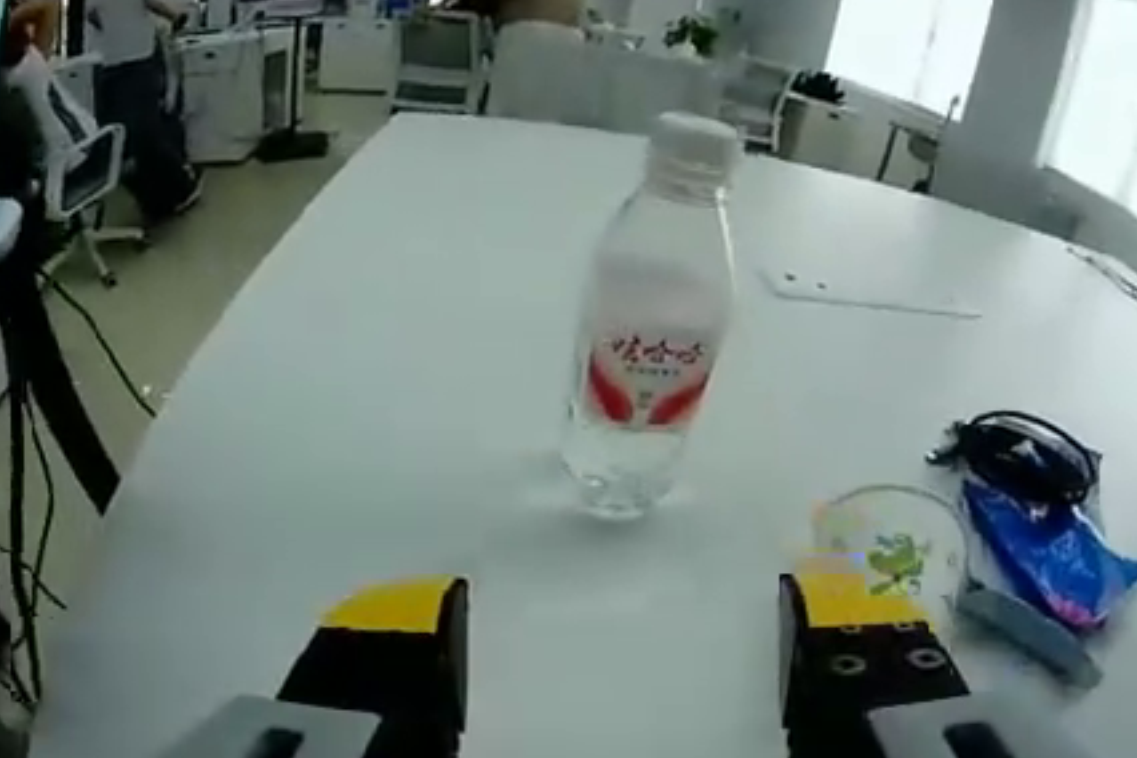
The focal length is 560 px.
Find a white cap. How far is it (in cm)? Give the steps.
Position in the image: (695, 150)
Opposite edges: (649, 137), (737, 159)
Size in pixels = √((737 − 649)² + (159 − 137)²) = 91 px
Physical size ≈ 3.0 cm
Distance from the camera = focal length × physical size ÷ size in pixels = 560 × 3.0 ÷ 91 = 18.5 cm
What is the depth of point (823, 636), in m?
0.081
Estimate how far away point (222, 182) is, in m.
2.505
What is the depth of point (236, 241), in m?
1.978
